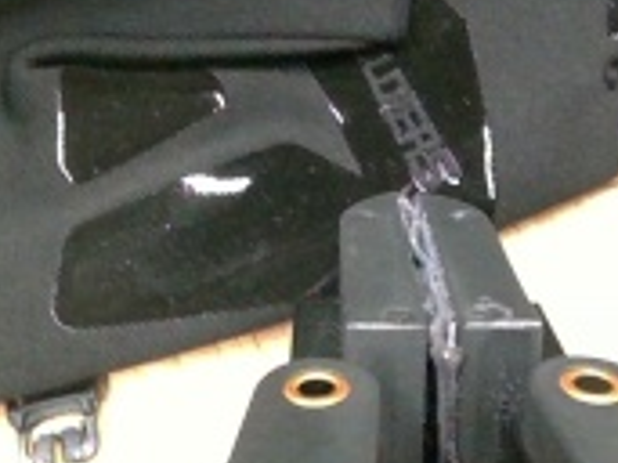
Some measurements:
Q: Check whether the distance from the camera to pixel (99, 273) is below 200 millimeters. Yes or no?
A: yes
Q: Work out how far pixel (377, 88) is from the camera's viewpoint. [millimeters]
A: Roughly 142 millimeters from the viewpoint.
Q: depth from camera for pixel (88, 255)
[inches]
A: 5.1 inches or so.
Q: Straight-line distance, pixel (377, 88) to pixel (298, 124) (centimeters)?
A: My estimate is 1.6 centimeters.
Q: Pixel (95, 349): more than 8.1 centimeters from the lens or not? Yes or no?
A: yes
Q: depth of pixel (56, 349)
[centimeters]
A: Maybe 12.7 centimeters.
